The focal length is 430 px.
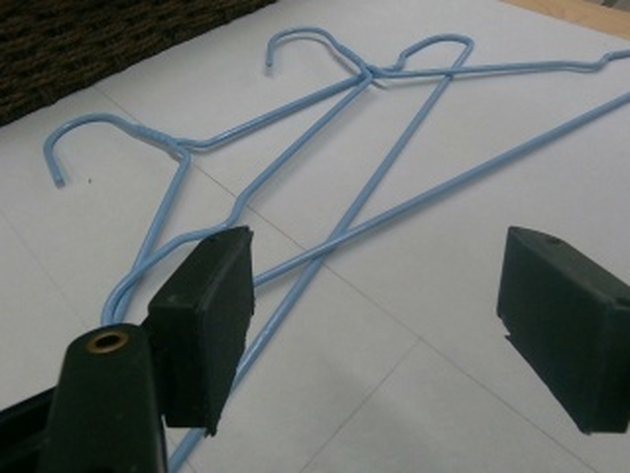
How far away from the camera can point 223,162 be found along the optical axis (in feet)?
0.816

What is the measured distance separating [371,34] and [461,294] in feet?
0.787

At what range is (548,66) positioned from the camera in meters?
0.288

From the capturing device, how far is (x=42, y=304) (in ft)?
0.643

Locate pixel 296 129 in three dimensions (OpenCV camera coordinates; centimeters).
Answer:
(-1.1, -6.6, 26.5)

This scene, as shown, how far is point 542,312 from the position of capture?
83 mm

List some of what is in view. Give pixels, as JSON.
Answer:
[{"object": "crossed hangers", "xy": [365, 75]}]

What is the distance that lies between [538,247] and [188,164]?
20.3 centimetres

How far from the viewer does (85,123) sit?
0.283m

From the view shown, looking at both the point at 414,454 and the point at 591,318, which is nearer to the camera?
the point at 591,318

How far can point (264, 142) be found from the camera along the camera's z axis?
0.258 metres

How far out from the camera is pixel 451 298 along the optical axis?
0.182 m

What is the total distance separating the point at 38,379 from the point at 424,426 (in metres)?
0.151

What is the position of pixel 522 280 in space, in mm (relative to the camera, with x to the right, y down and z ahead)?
(45, 10, 90)

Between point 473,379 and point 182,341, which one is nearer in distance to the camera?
point 182,341

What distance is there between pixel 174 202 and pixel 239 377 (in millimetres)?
108

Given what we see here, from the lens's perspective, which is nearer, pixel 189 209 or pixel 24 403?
pixel 24 403

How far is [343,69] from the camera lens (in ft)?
0.998
